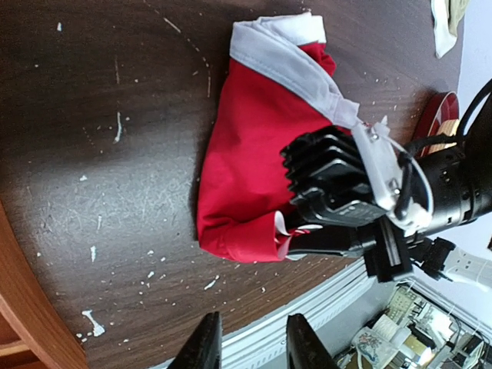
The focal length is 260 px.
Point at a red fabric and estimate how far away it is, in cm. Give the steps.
Pixel: (243, 182)
Edges: (235, 260), (282, 86)
Size in the image = sqrt((282 - 235)^2 + (260 - 86)^2) = 180 px
Real size ≈ 11.2 cm
Distance from the camera = focal length * real size / size in the image = 260 * 11.2 / 180 = 16.2 cm
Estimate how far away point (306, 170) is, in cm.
8.9
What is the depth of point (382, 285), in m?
0.599
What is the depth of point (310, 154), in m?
0.091
